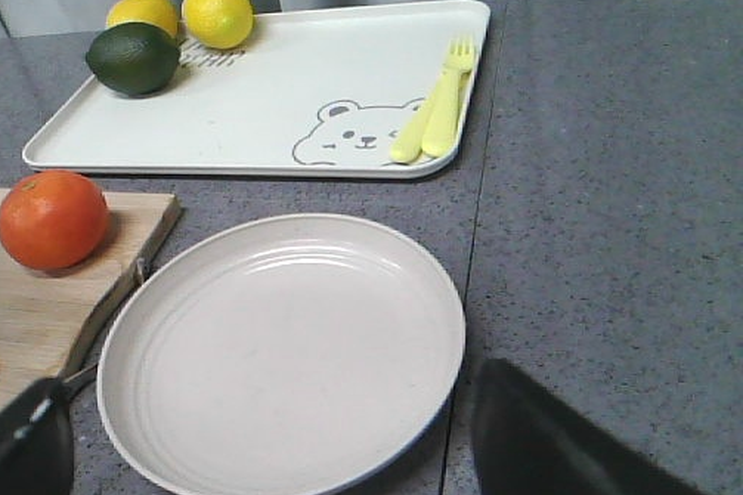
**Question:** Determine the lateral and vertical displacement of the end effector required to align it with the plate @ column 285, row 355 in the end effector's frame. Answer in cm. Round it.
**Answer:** 1 cm right, then 14 cm down.

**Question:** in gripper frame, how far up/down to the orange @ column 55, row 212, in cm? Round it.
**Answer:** 8 cm down.

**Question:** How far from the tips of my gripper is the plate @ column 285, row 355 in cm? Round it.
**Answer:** 29 cm.

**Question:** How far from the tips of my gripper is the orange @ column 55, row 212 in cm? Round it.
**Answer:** 37 cm.

